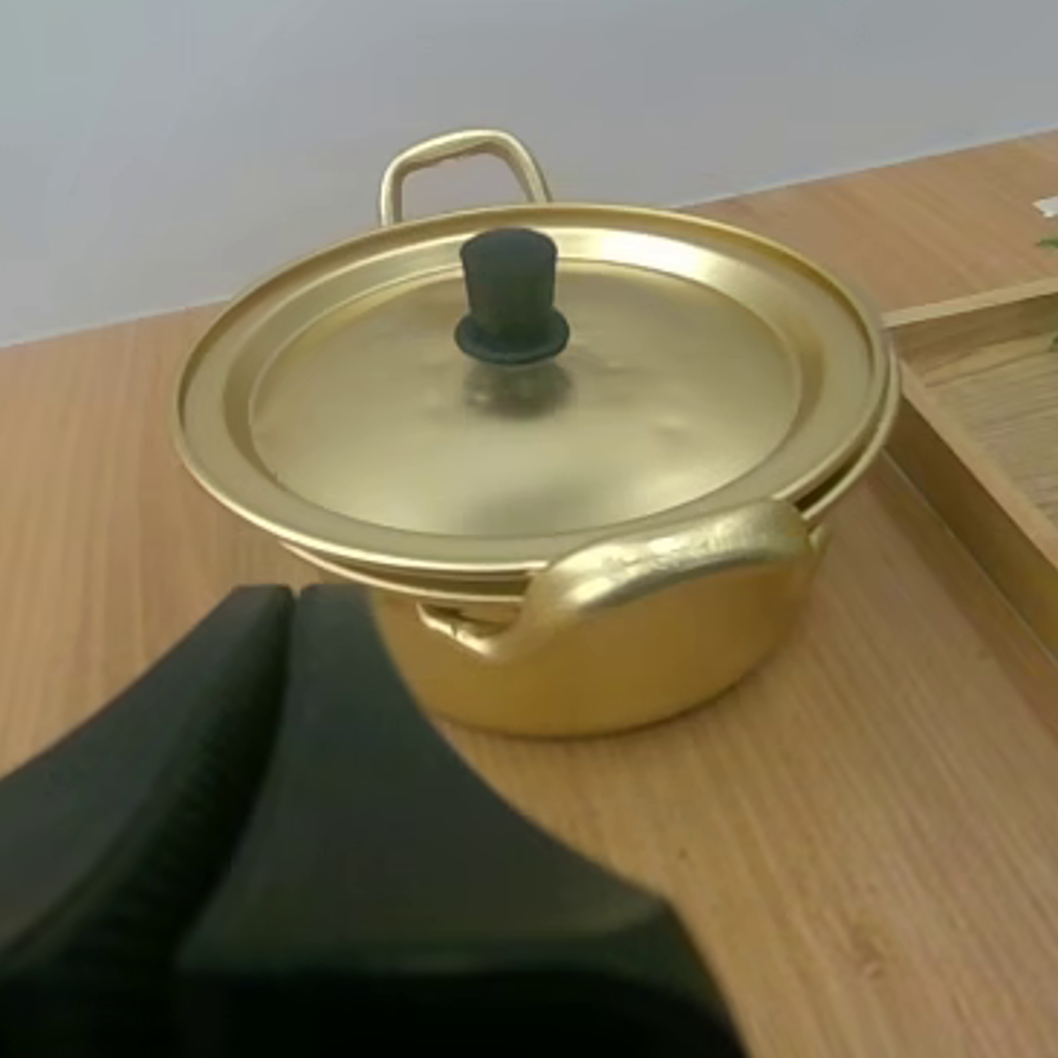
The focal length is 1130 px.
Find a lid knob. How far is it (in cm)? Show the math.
Position in the image: (510, 267)
Edge pixels: (511, 229), (511, 362)
Span in pixels = 362 - 229 = 133 px
Actual span ≈ 3.2 cm
Distance from the camera = focal length * actual span / span in pixels = 1130 * 3.2 / 133 = 27.2 cm
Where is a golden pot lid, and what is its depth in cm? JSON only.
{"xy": [677, 368], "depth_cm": 26.5}
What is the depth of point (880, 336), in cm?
26.2
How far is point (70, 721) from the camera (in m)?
0.300
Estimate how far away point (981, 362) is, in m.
0.354
